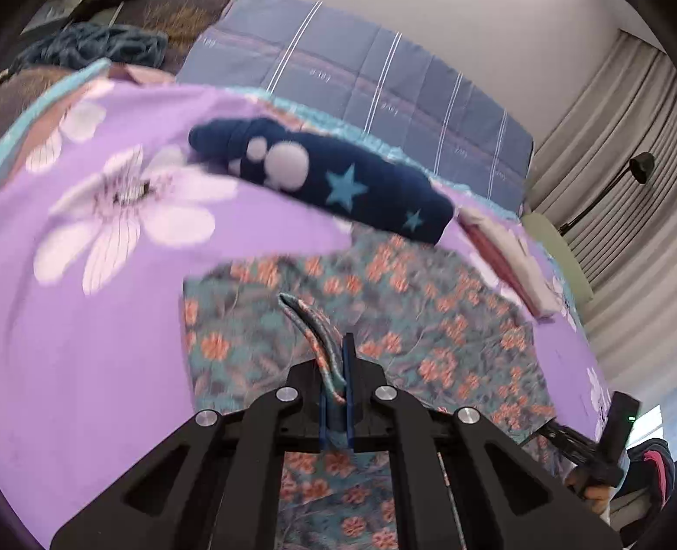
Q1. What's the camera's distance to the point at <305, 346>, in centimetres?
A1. About 18.1cm from the camera.

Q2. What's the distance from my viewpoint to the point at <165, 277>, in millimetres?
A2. Approximately 174mm.

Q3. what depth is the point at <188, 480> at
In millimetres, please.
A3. Depth: 38mm.

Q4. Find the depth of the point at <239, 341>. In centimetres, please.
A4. Roughly 16.0cm.

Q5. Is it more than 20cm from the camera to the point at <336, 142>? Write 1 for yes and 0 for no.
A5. 1

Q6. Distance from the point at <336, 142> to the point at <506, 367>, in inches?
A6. They're about 14.2in apart.

